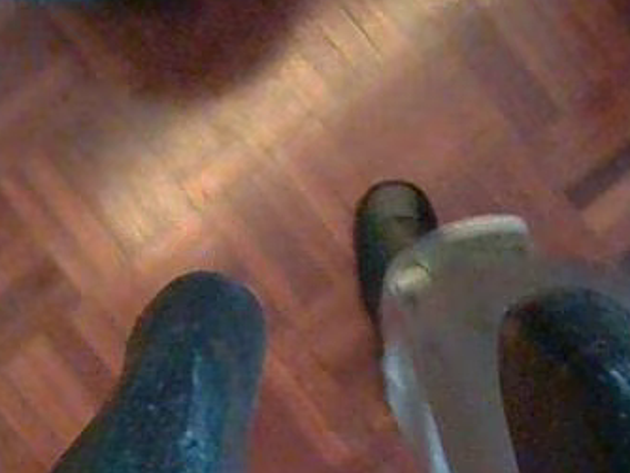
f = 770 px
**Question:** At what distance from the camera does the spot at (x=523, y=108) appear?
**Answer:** 0.62m

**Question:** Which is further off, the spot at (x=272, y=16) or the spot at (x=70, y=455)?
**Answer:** the spot at (x=272, y=16)

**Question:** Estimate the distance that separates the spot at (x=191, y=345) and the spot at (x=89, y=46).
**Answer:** 0.61m

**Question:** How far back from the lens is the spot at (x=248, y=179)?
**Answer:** 0.63m

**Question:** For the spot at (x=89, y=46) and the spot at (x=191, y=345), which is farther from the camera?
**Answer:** the spot at (x=89, y=46)

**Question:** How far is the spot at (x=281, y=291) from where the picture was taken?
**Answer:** 0.63m

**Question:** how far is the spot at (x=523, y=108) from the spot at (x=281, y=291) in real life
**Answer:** 0.25m

